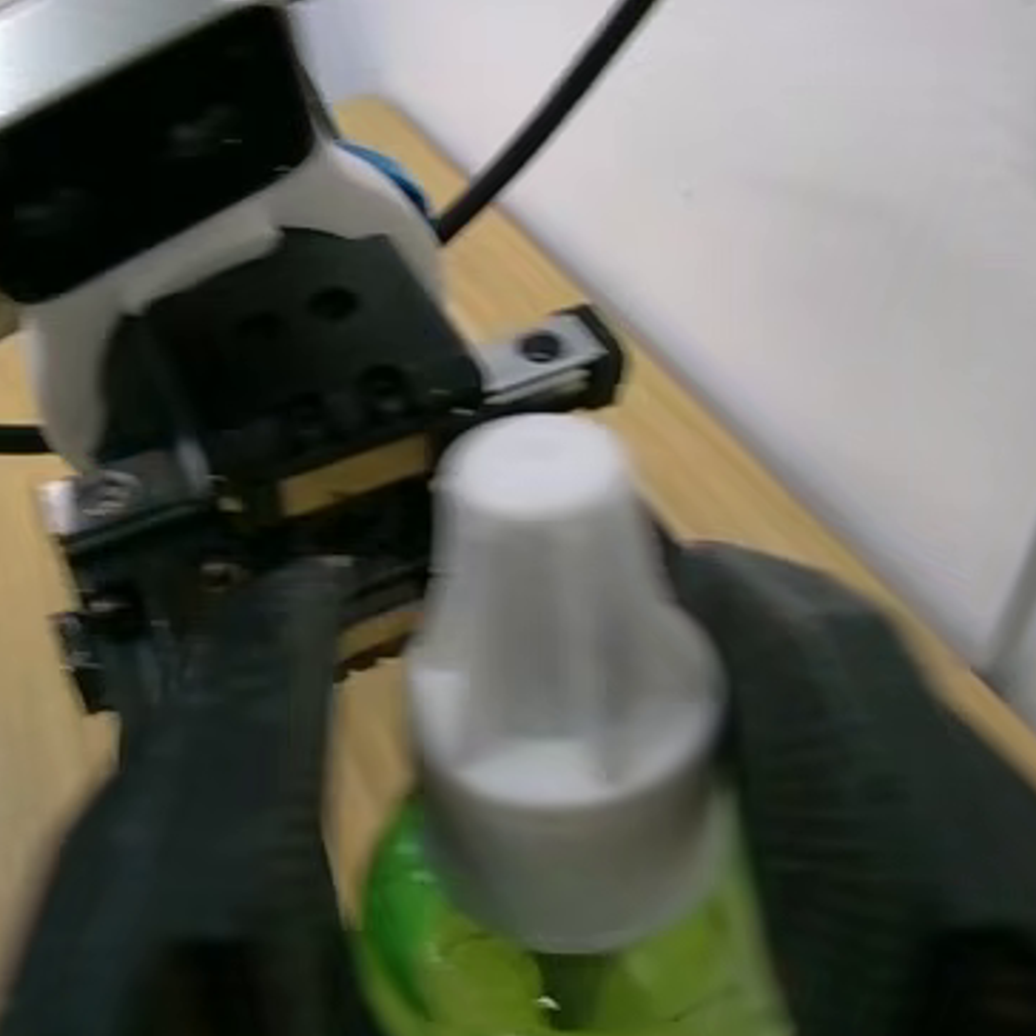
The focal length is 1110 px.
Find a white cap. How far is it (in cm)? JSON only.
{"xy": [567, 695], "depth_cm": 8.6}
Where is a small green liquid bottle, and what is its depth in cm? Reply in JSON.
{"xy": [590, 804], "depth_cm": 8.4}
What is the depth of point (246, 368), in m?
0.128
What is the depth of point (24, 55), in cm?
9.1
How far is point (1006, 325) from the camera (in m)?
0.262
